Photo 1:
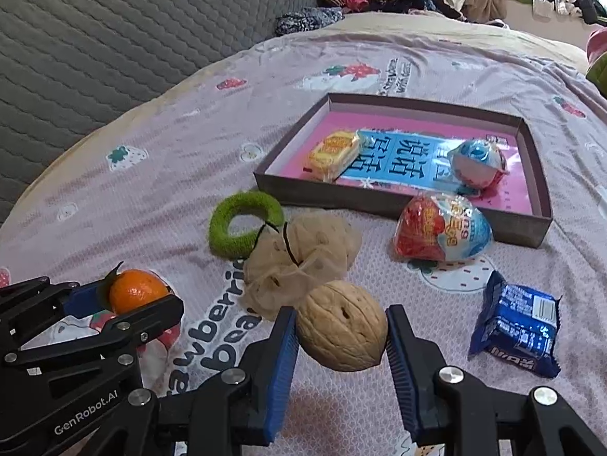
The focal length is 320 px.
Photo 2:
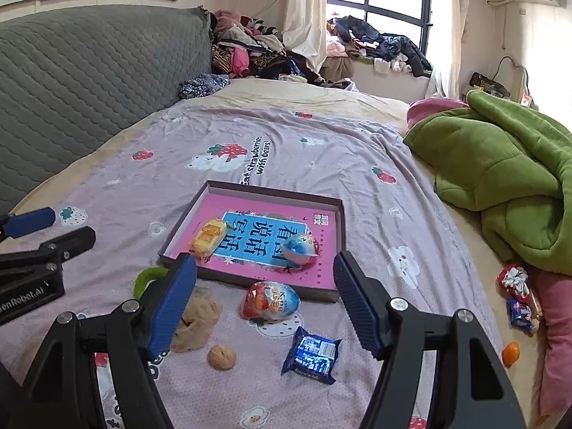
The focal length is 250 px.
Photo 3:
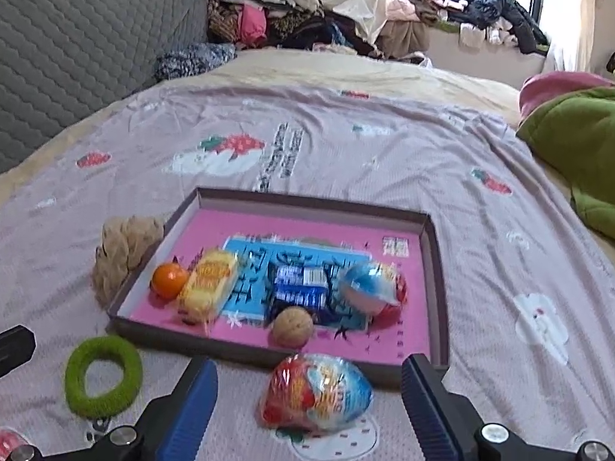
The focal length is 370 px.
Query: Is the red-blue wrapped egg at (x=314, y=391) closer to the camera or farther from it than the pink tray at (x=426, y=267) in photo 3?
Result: closer
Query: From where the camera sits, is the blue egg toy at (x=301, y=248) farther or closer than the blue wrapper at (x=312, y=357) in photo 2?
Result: farther
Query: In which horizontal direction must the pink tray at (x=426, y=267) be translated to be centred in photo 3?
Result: left
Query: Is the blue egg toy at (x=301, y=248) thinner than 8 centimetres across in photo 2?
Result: yes
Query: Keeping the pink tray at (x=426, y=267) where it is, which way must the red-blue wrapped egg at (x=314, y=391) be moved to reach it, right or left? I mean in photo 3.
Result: right
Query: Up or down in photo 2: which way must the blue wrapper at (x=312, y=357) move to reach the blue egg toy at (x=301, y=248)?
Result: up
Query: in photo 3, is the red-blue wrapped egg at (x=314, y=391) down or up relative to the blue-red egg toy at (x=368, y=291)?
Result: down
